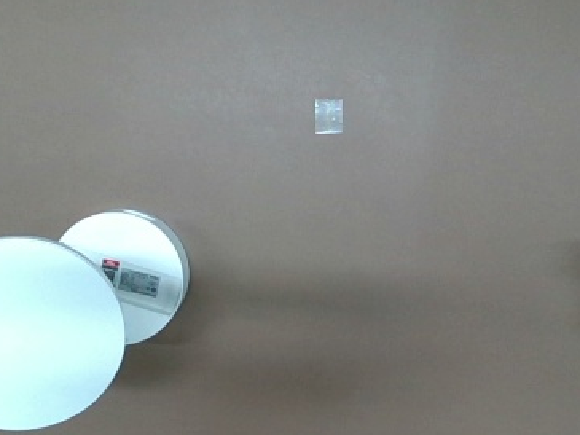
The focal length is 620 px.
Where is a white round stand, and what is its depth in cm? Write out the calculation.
Position in the image: (133, 244)
Edge pixels: (102, 212), (170, 317)
Size in the image = √((170 − 102)² + (317 − 212)²) = 125 px
True size ≈ 10.9 cm
Distance from the camera = focal length × true size ÷ size in the image = 620 × 10.9 ÷ 125 = 54.1 cm
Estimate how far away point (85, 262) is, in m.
0.351
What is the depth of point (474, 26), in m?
0.538
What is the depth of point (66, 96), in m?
0.546
